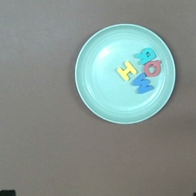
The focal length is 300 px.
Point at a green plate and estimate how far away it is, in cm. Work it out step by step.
Location: (98, 81)
Opposite edges: (75, 74), (175, 74)
Apparent size = 175 - 75 = 100 px
Physical size ≈ 20.0 cm
Depth = focal length · physical size / apparent size = 300 · 20.0 / 100 = 60.0 cm
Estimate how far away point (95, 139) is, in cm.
64.2
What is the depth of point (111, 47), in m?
0.608
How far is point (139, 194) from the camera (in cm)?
66.2
